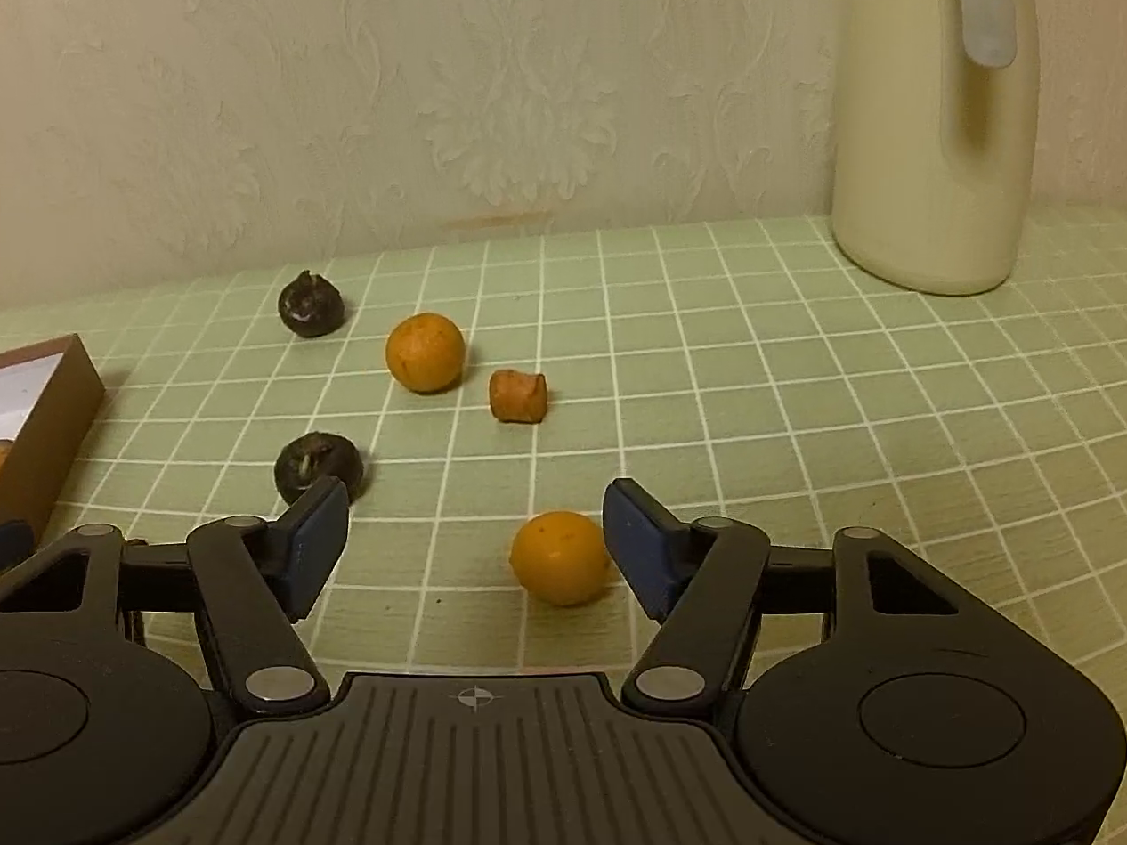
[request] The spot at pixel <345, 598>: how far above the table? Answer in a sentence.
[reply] Relative to the table, the height of the spot at pixel <345, 598> is 0.000 meters.
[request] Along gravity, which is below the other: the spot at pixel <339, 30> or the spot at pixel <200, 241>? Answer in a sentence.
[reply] Of the spot at pixel <339, 30> and the spot at pixel <200, 241>, the spot at pixel <200, 241> is lower.
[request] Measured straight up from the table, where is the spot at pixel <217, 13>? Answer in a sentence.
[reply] Measured up from the table, the spot at pixel <217, 13> is at 0.194 meters.
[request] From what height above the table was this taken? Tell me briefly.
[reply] The camera is 0.203 meters above the table.
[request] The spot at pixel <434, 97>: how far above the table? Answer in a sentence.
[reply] Relative to the table, the height of the spot at pixel <434, 97> is 0.101 meters.
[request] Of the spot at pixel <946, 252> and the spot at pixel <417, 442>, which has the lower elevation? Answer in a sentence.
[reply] Of the spot at pixel <946, 252> and the spot at pixel <417, 442>, the spot at pixel <417, 442> is lower.
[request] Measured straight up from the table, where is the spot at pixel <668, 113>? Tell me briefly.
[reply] The spot at pixel <668, 113> is 0.073 meters above the table.
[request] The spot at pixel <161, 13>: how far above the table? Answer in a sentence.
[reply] Relative to the table, the height of the spot at pixel <161, 13> is 0.208 meters.
